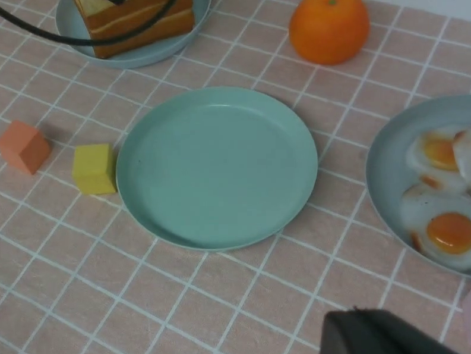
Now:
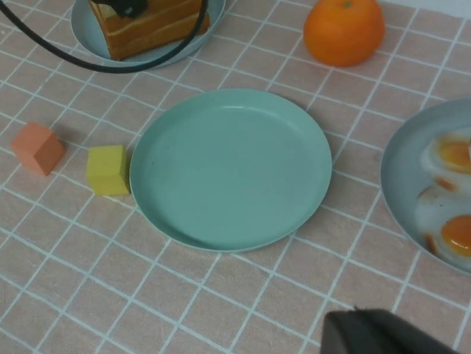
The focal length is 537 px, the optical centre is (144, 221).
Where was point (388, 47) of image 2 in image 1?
[373, 45]
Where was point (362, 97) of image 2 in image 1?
[348, 95]
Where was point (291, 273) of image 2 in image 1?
[278, 271]
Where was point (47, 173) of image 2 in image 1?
[33, 172]
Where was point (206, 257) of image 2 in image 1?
[194, 256]
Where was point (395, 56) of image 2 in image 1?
[380, 54]
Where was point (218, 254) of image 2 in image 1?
[205, 253]
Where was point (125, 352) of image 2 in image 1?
[112, 352]
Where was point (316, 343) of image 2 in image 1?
[304, 342]
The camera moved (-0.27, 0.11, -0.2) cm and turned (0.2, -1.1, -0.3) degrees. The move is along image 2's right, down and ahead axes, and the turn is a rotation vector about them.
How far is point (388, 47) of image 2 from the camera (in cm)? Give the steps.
Same point in image 1: (373, 45)
Lens distortion: small
Corrected for the turn = (373, 45) rotated by (-0.2, 1.1, 0.3) degrees = (386, 47)
Shift in x = 386 - 388 = -2 px, too small to triangulate
Depth ≈ 56.8 cm
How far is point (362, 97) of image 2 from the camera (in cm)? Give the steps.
Same point in image 1: (348, 95)
Lens distortion: small
Corrected for the turn = (348, 95) rotated by (-0.2, 1.1, 0.3) degrees = (360, 97)
Shift in x = 360 - 362 = -2 px, too small to triangulate
Depth ≈ 54.2 cm
